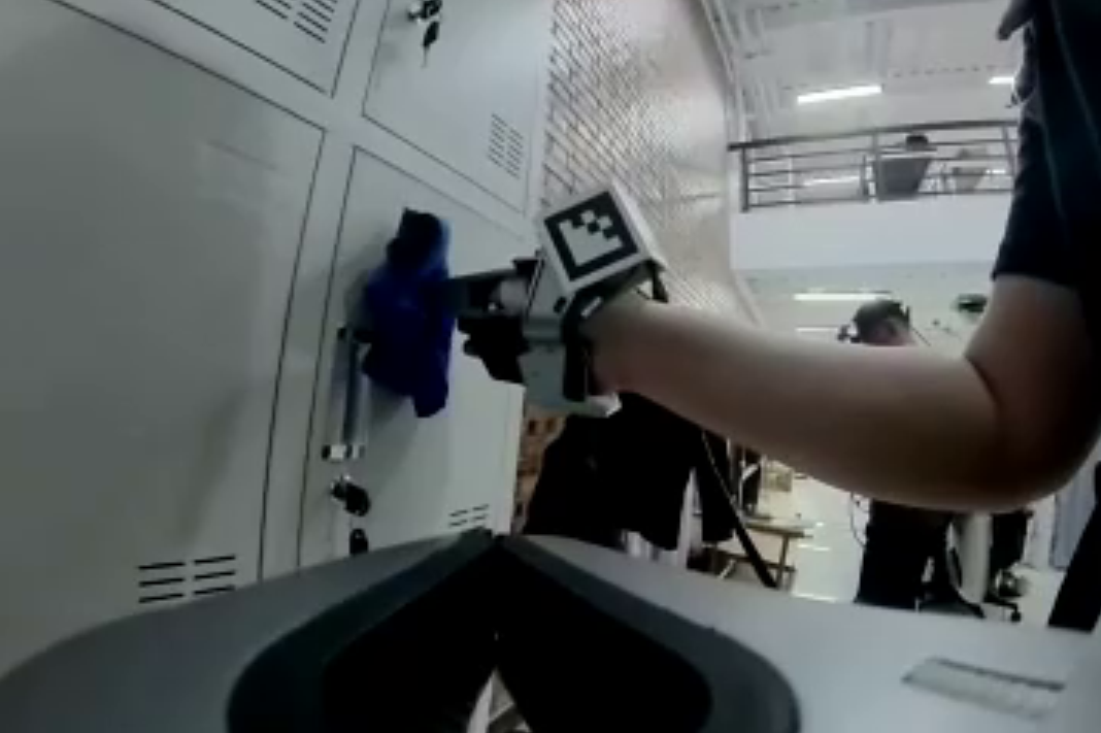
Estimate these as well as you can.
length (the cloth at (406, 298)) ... 152 mm
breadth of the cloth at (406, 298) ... 72 mm
